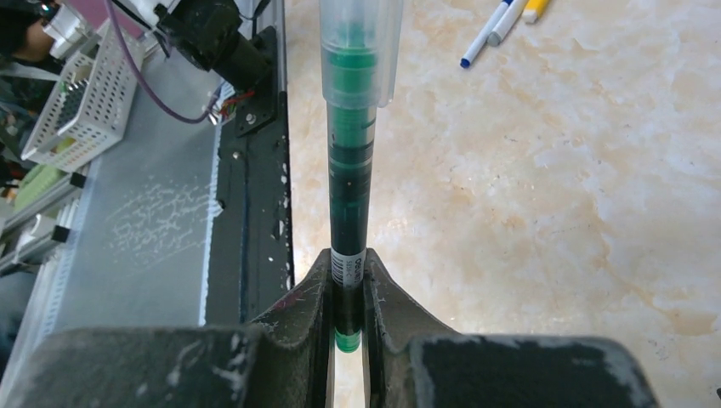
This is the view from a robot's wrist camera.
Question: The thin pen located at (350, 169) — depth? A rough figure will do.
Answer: Approx. 0.08 metres

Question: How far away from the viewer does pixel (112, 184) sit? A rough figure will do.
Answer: Approx. 0.66 metres

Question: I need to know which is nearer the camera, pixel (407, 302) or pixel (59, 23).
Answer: Pixel (407, 302)

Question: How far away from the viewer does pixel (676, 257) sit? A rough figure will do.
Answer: Approx. 0.22 metres

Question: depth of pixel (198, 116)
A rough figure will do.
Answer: Approx. 0.59 metres

